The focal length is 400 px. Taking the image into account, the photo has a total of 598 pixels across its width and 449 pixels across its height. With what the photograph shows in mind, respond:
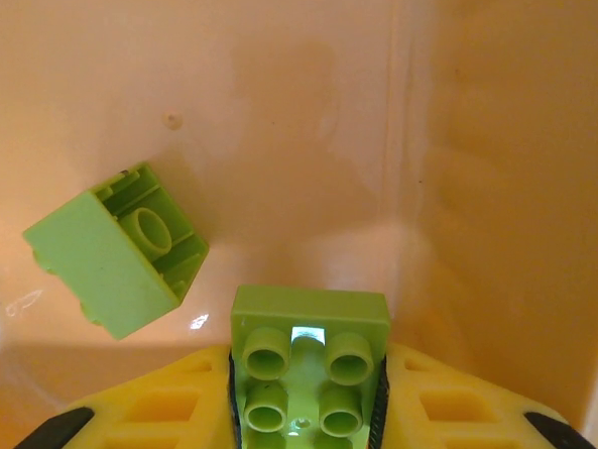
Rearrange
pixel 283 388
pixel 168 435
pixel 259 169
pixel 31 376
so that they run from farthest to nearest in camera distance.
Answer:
pixel 31 376 > pixel 259 169 > pixel 283 388 > pixel 168 435

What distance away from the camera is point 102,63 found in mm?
100

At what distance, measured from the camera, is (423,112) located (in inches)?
4.10

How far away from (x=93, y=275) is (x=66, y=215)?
0.014m

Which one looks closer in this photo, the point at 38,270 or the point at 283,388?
the point at 283,388

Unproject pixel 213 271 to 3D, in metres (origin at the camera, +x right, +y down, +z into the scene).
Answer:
(-0.026, 0.014, 0.121)

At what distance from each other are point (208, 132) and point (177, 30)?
1.01 inches

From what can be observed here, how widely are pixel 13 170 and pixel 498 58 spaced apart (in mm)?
127

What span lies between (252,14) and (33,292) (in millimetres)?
104

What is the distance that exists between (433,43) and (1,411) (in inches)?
6.65

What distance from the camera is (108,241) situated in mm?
83

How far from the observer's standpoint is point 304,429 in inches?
3.45

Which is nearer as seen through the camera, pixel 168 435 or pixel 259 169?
pixel 168 435

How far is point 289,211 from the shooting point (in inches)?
4.49

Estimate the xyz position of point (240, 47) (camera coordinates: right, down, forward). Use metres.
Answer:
(-0.015, -0.044, 0.099)

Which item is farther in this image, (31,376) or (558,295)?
(31,376)

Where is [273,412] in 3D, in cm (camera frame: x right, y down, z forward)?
(-0.5, 4.0, 8.4)

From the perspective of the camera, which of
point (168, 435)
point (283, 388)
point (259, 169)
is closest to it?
point (168, 435)

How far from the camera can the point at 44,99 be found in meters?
0.103

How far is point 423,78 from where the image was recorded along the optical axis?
101mm

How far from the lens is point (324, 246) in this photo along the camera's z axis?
11.8cm

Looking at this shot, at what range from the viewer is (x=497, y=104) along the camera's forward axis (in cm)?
8.6

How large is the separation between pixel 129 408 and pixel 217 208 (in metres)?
0.060
